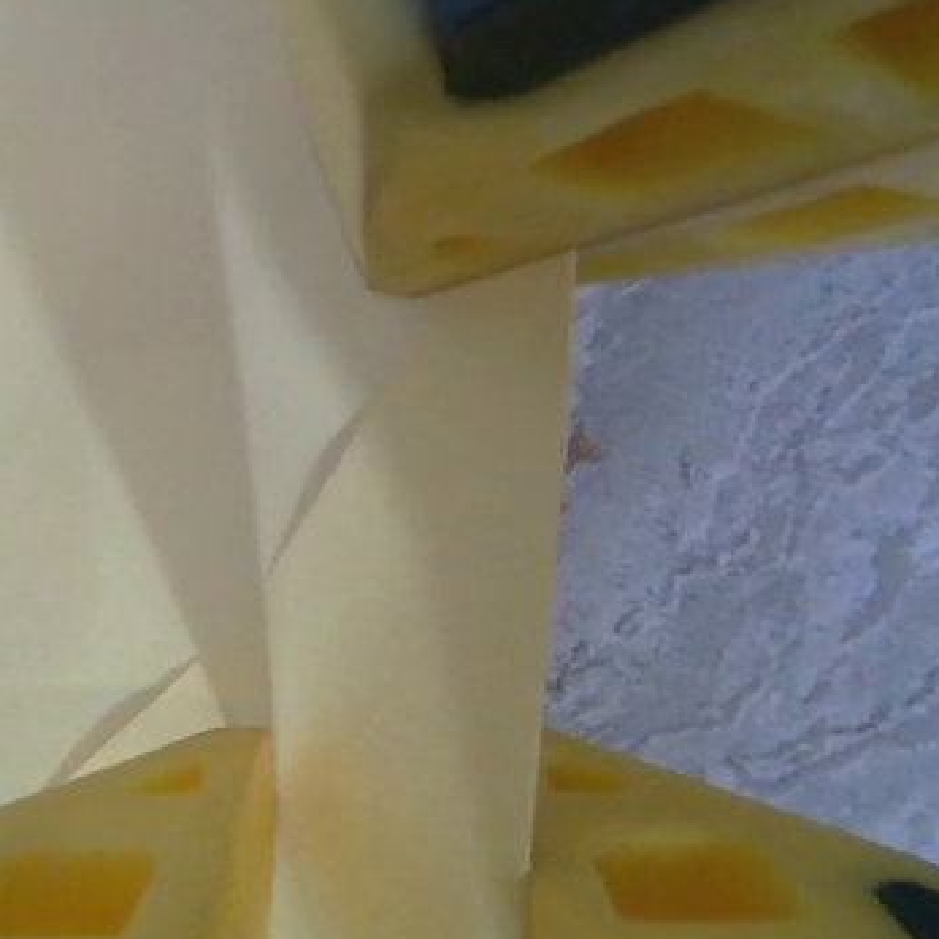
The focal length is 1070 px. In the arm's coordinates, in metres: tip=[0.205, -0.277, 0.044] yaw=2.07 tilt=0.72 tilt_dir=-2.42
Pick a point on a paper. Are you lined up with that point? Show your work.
Paper: at (158, 480)
Spot straight below the gripper: (369, 785)
Offset right in the image ~ -0.026 m
Offset up in the image ~ 0.029 m
Image right, in the arm's axes = (cos(yaw), sin(yaw)) = (cos(2.07), sin(2.07)) = (-0.479, 0.878)
Image up, in the arm's axes = (-sin(yaw), cos(yaw)) = (-0.878, -0.479)
Move = offset right * image right + offset up * image up = -0.026 * (-0.479, 0.878) + 0.029 * (-0.878, -0.479) = (-0.013, -0.037) m
New position = tip + move = (0.205, -0.277) + (-0.013, -0.037) = (0.192, -0.314) m
Length of the move = sqrt((-0.013)**2 + (-0.037)**2) = 0.039 m
Lined up (within 0.02 m)? 0.039 >= 0.02, so no
